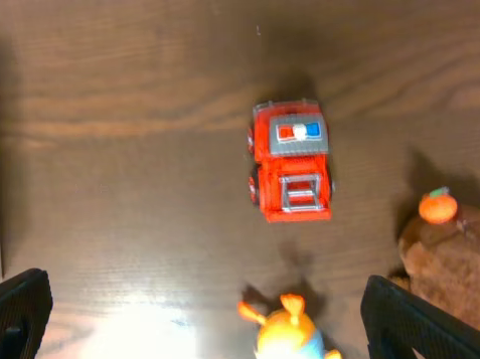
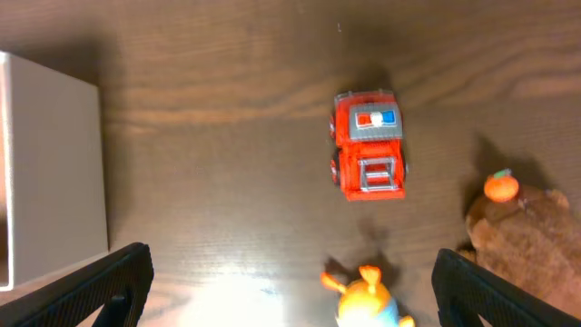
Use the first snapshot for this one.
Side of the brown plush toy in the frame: right.
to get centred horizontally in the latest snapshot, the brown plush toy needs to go left.
